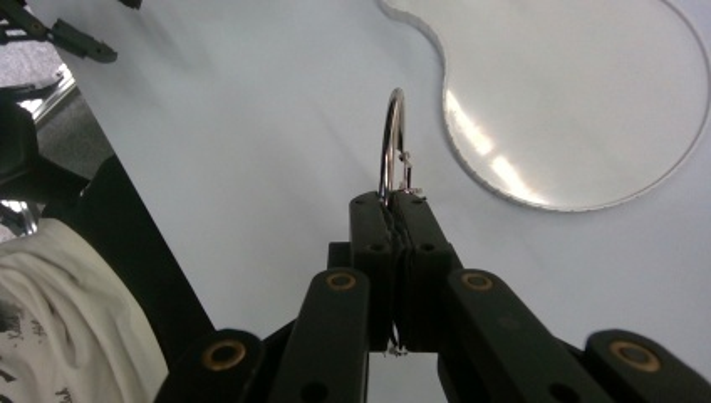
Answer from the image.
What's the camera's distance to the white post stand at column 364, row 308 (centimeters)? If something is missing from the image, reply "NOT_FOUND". NOT_FOUND
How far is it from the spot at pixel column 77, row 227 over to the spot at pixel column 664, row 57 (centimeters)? 60.0
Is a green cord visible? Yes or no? no
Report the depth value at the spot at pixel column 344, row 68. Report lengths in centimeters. 30.4
